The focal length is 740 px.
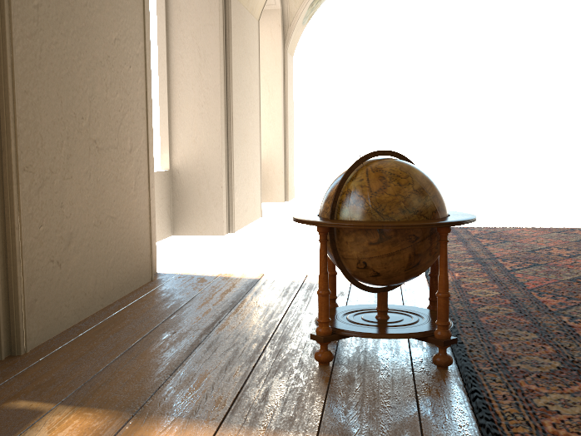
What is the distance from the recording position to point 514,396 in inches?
169

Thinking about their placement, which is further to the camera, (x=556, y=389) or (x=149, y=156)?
(x=149, y=156)

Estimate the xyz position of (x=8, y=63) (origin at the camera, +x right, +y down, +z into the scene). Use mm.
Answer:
(-1970, -1081, 5072)

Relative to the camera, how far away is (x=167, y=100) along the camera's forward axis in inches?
490

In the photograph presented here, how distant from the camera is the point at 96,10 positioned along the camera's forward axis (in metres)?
6.68

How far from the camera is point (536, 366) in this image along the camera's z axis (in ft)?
16.0

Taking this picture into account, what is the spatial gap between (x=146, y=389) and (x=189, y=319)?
1.87 metres

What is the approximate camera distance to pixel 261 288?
779 cm

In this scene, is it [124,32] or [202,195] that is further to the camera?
[202,195]

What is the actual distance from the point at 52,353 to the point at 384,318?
2.44m

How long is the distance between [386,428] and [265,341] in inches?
74.2

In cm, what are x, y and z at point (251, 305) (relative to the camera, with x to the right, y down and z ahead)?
(-37, 82, 691)

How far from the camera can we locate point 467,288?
24.9 ft

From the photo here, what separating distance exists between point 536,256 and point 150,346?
6.01 meters

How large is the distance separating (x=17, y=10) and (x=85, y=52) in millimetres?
1239

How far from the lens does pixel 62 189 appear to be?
5939mm

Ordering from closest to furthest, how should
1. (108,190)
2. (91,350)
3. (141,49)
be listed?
1. (91,350)
2. (108,190)
3. (141,49)

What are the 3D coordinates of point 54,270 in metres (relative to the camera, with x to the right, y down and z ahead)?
(-1.88, 0.42, 5.80)

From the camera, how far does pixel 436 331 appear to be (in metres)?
4.91

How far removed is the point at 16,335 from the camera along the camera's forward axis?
5233mm

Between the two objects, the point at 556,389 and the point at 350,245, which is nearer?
the point at 556,389

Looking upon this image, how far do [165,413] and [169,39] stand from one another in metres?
9.41

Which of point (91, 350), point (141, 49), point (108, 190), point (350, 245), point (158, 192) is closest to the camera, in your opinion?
point (350, 245)
